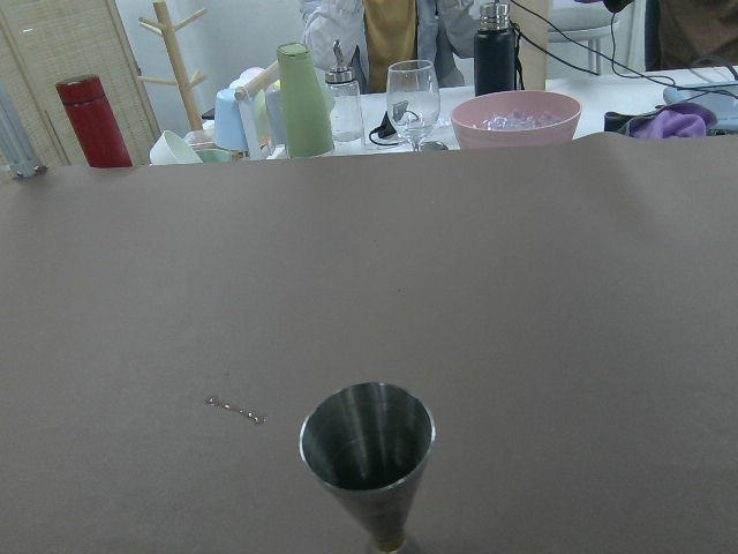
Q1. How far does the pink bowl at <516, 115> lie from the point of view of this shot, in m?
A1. approx. 0.903 meters

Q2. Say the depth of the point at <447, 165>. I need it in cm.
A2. approx. 66.9 centimeters

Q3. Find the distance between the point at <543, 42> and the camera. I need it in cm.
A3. approx. 115.6 centimeters

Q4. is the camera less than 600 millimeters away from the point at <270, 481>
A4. yep

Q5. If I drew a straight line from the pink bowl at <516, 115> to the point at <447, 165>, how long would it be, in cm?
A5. approx. 30.8 centimeters

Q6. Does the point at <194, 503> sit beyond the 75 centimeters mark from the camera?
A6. nope

